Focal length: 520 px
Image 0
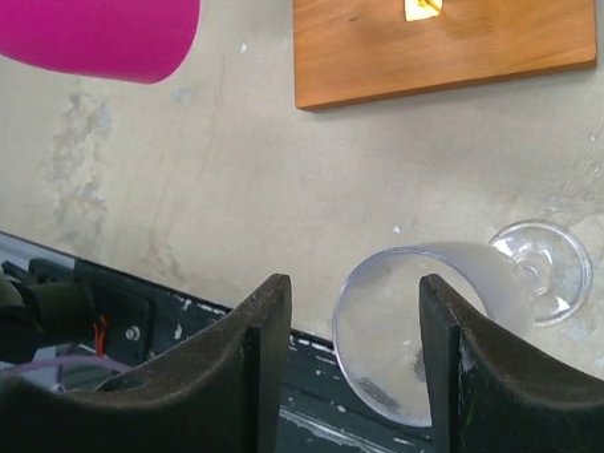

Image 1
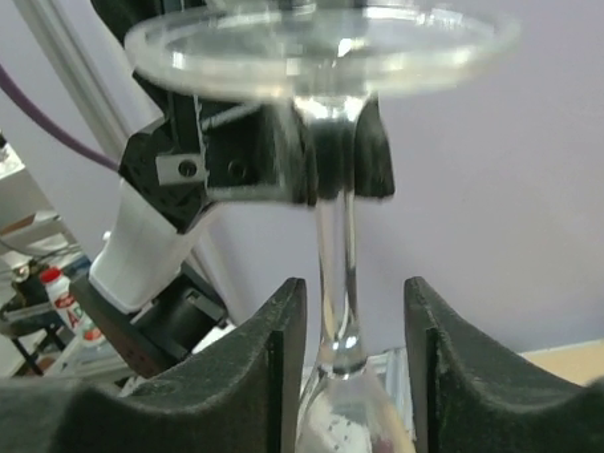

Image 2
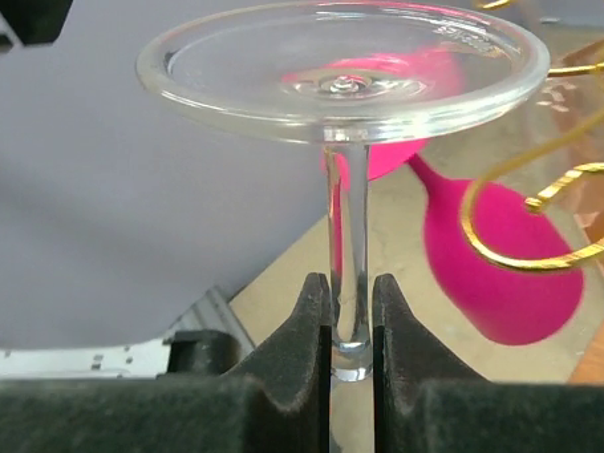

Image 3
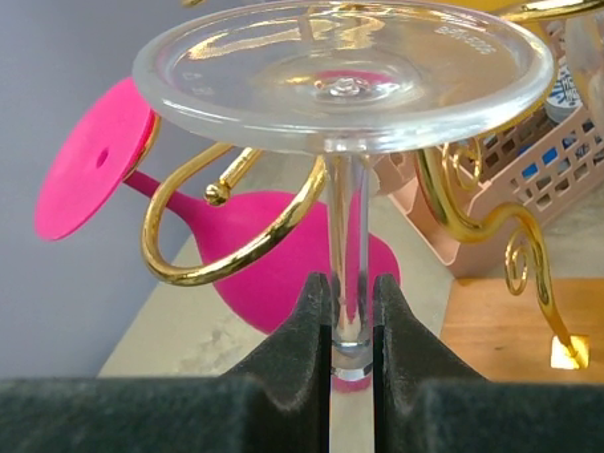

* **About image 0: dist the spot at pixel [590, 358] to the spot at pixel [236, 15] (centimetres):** 38.7
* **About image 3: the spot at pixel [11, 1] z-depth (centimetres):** 66.7
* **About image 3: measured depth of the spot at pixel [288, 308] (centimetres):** 26.4
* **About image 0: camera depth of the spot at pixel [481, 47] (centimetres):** 32.3
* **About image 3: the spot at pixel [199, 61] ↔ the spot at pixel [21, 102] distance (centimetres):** 67.6
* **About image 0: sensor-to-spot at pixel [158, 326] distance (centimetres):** 51.6
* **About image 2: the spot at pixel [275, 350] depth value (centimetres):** 9.2
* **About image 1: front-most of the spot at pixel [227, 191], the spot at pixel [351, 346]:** spot at pixel [351, 346]
